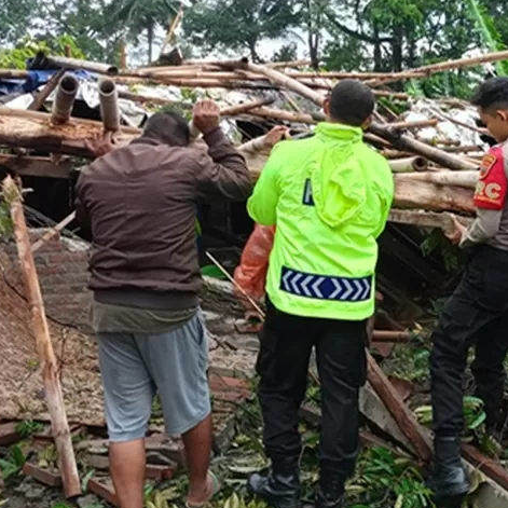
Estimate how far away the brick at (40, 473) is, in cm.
382.0
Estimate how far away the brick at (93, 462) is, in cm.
395.5
